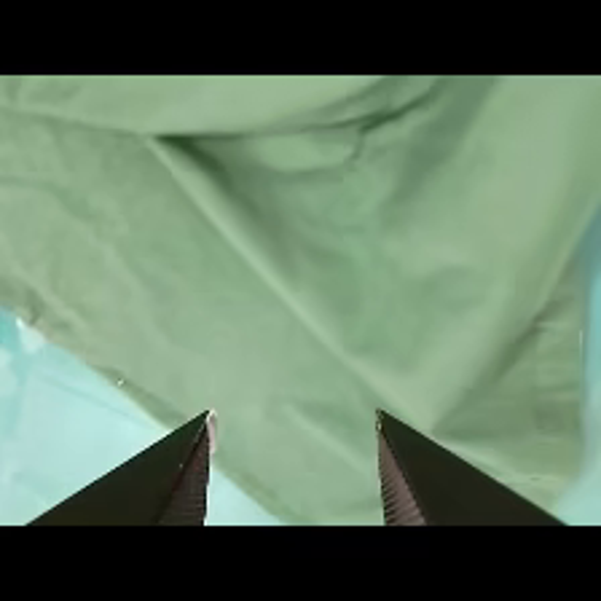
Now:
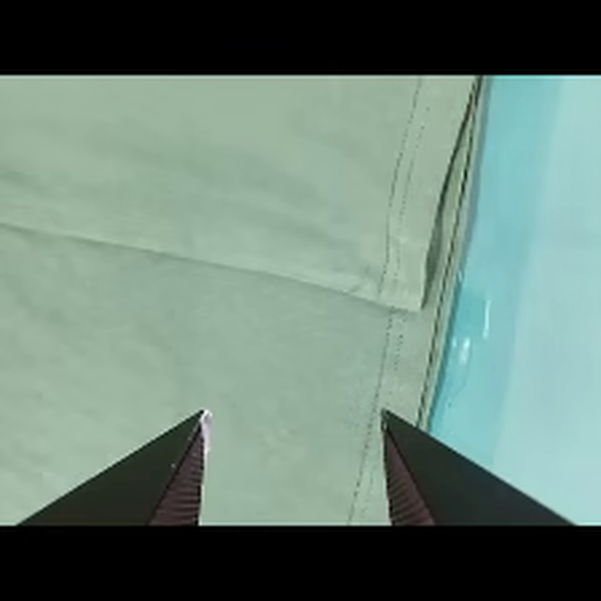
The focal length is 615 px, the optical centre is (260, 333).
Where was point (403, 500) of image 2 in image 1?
on the gripper
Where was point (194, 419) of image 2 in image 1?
on the gripper
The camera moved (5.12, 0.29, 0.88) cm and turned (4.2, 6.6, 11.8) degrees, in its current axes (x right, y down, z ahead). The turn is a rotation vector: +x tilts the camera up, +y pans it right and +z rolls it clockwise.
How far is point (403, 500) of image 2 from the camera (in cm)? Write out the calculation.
Same point in image 1: it moves with the camera, so can't triangulate
Estimated depth: about 14.2 cm
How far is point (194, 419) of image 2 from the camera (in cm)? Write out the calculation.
Same point in image 1: it moves with the camera, so can't triangulate
Estimated depth: about 16.0 cm
